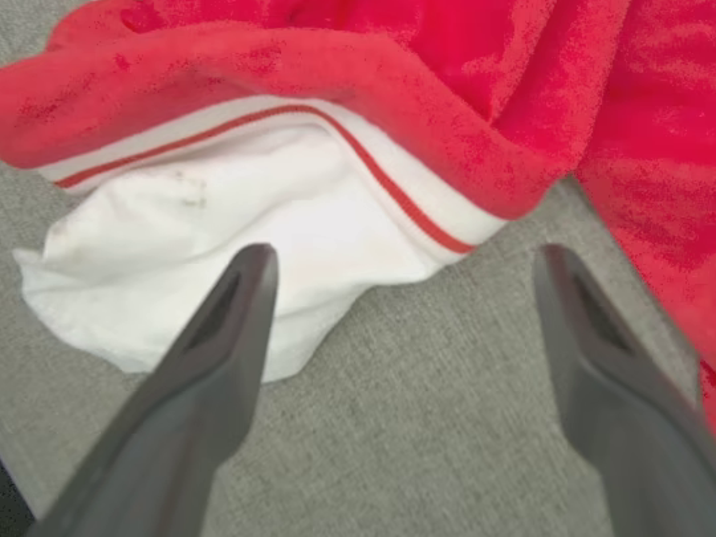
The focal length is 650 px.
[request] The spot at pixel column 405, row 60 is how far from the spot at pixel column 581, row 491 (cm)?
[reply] 13.2 centimeters
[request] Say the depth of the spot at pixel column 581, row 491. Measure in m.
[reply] 0.189 meters
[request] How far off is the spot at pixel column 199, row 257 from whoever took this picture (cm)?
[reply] 17.0 centimeters
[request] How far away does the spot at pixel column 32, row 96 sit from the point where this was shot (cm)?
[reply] 14.7 centimeters
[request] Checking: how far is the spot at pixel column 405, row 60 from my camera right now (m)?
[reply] 0.146 meters
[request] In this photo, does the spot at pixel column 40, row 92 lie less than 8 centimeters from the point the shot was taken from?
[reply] no
